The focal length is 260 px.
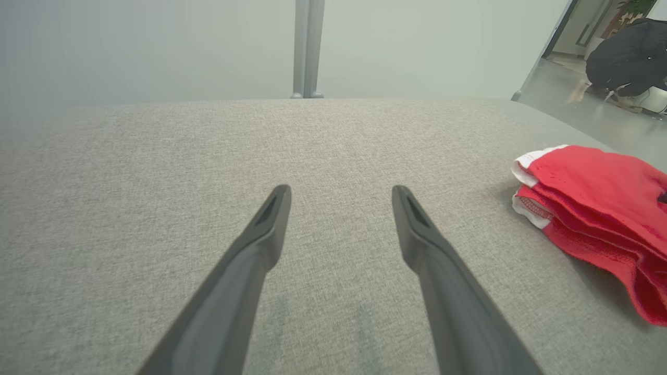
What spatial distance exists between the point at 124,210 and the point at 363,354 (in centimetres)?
17.4

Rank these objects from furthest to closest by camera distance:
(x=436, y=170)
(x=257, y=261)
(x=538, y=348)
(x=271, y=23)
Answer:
(x=271, y=23) → (x=436, y=170) → (x=538, y=348) → (x=257, y=261)

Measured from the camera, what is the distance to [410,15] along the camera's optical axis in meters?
0.67

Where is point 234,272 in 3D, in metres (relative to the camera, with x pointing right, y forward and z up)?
(-0.028, 0.070, -0.026)

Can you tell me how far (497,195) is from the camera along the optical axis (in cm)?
25.0

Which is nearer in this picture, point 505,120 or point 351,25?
point 505,120

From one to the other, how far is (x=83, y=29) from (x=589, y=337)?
76.7 centimetres

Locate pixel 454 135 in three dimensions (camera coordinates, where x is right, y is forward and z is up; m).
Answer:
(0.162, 0.338, 0.059)

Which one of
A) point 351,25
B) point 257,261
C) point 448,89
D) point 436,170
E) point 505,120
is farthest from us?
point 448,89

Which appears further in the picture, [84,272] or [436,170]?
[436,170]

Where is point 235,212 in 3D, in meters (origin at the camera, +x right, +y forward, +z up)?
(-0.069, 0.178, -0.023)

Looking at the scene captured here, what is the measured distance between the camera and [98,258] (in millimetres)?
140

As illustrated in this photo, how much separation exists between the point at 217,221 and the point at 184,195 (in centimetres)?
3.6

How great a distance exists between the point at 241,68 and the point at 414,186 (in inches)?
20.18

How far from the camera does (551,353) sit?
146 millimetres

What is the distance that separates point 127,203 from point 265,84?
513 millimetres

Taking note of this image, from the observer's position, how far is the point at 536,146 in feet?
1.16

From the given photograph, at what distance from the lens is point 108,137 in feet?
0.74

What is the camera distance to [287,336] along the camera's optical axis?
0.13 meters

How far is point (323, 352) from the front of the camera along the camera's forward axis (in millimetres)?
126

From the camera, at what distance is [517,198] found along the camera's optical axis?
0.745ft

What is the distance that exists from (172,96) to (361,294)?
23.58 inches

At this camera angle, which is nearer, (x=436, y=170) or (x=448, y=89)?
(x=436, y=170)
